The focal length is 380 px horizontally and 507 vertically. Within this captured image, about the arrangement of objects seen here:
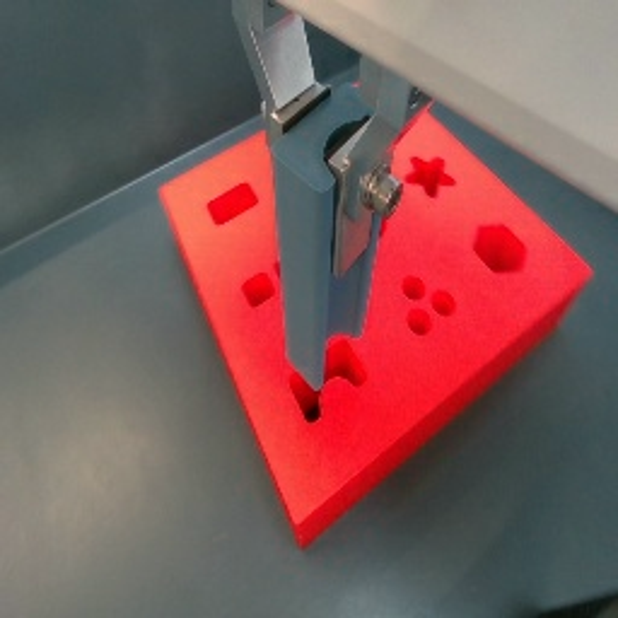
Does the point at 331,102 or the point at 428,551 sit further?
the point at 428,551

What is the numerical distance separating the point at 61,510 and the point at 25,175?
0.233 metres

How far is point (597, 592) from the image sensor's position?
210mm

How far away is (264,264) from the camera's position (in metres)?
0.263

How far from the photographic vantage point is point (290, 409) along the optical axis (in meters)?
0.214

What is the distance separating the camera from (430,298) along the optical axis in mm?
243

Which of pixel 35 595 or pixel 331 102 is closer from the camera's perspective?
pixel 331 102

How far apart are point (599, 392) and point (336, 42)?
0.369 m

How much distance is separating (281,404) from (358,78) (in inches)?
13.83

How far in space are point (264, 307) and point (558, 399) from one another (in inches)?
8.26

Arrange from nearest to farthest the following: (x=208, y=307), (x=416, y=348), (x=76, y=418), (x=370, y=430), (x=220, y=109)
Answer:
(x=370, y=430) → (x=416, y=348) → (x=208, y=307) → (x=76, y=418) → (x=220, y=109)

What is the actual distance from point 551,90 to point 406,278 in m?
0.195

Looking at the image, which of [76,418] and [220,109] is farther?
[220,109]

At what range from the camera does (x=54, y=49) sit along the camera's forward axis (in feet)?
1.026

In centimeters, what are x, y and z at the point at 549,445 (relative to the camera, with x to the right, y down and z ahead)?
(16.3, 6.8, 24.7)

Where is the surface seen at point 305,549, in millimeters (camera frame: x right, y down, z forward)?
(2, 109, 226)

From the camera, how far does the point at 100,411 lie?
27.3cm

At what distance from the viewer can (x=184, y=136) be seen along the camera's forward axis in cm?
39.7

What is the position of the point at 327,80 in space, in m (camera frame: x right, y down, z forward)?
(0.030, -0.206, 0.452)

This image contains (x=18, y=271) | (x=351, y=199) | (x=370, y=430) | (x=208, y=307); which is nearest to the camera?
(x=351, y=199)

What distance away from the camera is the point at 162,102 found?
373 mm

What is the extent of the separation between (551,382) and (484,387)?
0.054m

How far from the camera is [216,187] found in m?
0.302
